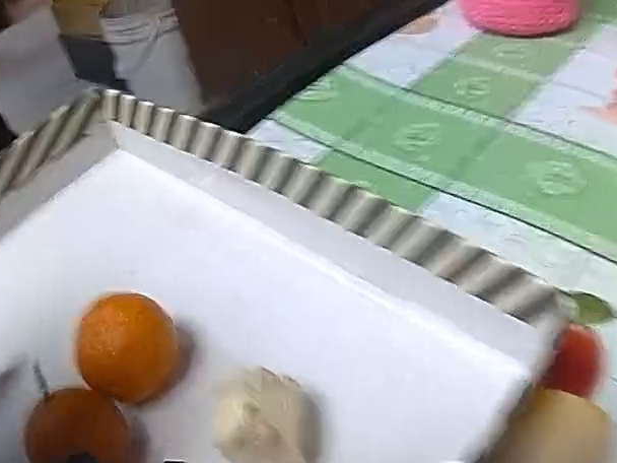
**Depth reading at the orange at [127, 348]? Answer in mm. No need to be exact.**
~180 mm

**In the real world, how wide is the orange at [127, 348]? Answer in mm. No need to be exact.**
~32 mm

